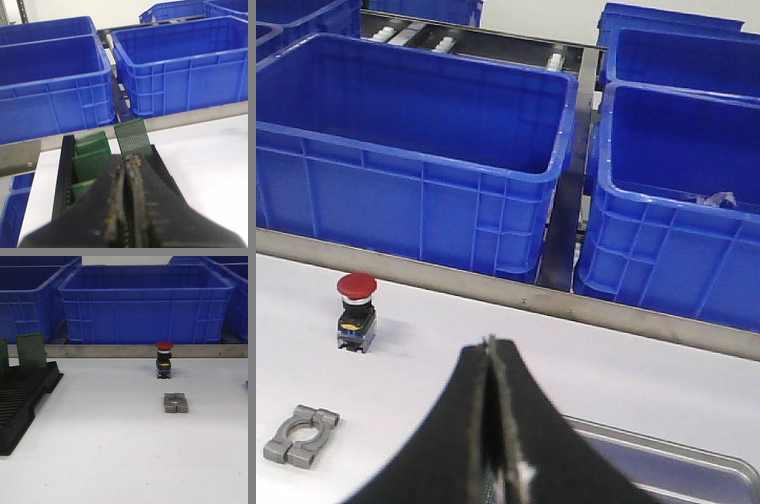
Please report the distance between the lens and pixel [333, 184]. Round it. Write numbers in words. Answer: Fifty-nine centimetres
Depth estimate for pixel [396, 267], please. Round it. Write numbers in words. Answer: Sixty-three centimetres
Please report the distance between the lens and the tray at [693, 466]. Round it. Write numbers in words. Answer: Forty-seven centimetres
